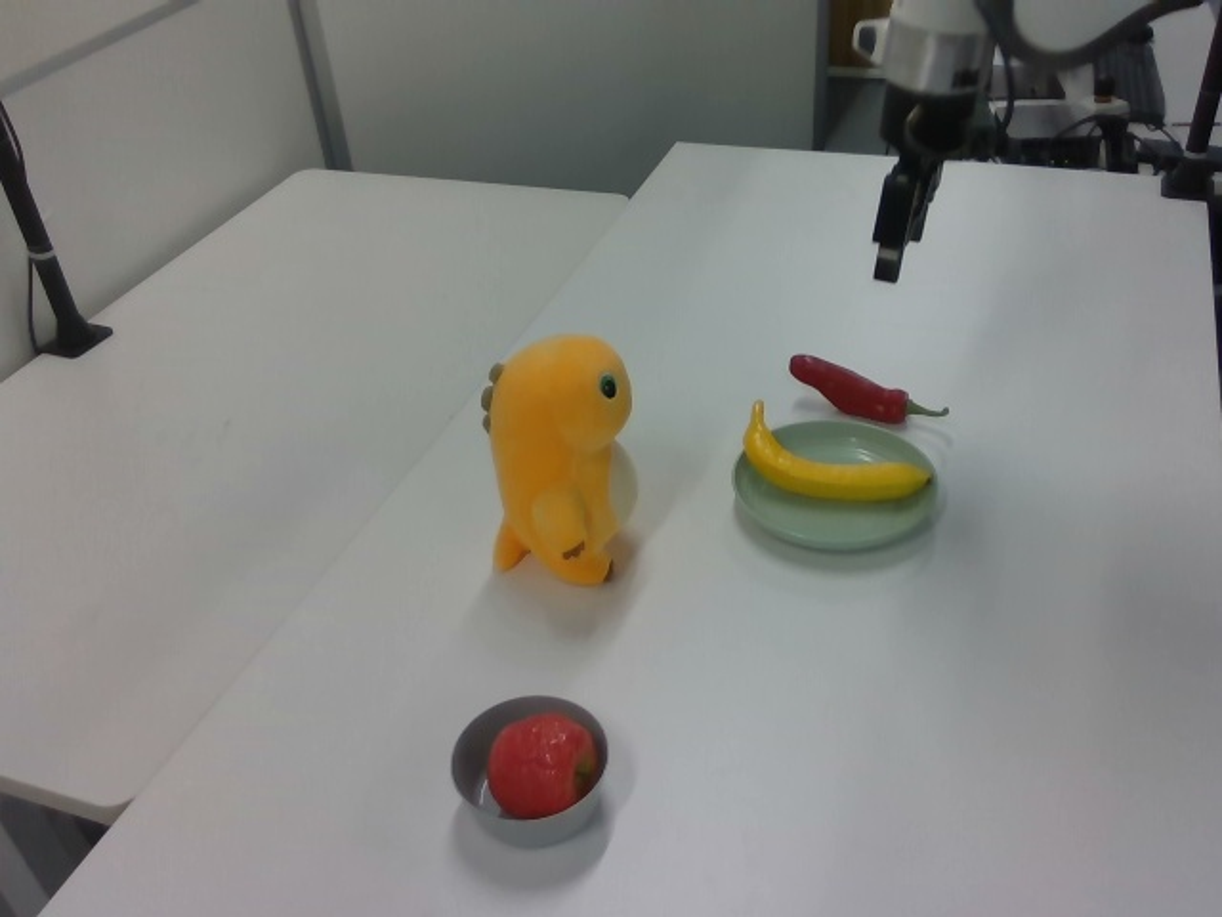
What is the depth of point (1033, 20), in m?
0.80
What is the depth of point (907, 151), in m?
0.98
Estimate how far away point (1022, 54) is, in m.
0.83
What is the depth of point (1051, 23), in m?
0.80
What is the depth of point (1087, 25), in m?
0.80
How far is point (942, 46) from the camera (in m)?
0.92
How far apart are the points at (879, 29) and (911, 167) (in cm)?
11.7
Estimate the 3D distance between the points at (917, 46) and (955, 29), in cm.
3.1
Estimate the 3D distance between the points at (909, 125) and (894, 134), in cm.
1.7
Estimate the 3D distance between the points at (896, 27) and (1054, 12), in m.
0.17
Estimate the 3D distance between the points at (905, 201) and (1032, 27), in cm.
19.0
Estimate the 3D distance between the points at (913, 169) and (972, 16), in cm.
13.0
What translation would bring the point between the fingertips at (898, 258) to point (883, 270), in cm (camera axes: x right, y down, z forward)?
-2.5, 1.8, -4.7
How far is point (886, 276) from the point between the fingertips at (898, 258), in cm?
5.8
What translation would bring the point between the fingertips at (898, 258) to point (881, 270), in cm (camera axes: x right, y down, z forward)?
-2.7, 1.8, -4.9
